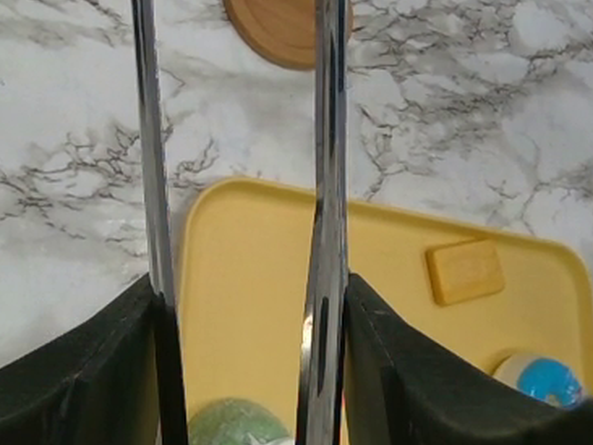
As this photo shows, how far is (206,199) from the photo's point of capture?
1.082 ft

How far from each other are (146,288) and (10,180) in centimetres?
19.1

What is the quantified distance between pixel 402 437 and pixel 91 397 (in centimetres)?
4.0

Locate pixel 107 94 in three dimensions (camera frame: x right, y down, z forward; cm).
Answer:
(-9.7, -6.6, 32.1)

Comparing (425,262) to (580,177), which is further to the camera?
(580,177)

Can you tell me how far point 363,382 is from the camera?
0.101 m

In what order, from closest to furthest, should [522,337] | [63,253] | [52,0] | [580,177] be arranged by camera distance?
[63,253]
[52,0]
[522,337]
[580,177]

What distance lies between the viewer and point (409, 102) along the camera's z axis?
16.78 inches

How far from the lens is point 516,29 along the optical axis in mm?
503

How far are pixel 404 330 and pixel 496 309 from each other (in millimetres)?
337

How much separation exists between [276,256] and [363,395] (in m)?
0.248

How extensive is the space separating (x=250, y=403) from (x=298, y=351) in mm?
40

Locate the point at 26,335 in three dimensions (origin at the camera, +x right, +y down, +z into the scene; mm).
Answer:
(-120, 50, 279)

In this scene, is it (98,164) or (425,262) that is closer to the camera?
(98,164)

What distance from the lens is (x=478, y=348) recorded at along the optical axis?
1.331 ft

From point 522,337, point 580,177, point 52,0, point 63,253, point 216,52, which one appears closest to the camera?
point 63,253

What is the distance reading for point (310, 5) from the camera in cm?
39.3

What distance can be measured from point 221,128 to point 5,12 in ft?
0.402

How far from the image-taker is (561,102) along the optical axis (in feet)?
1.676

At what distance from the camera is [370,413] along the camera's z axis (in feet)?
0.301

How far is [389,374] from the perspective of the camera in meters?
0.087

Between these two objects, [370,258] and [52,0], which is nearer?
[52,0]

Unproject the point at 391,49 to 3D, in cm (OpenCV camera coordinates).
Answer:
(6.4, -11.8, 42.9)
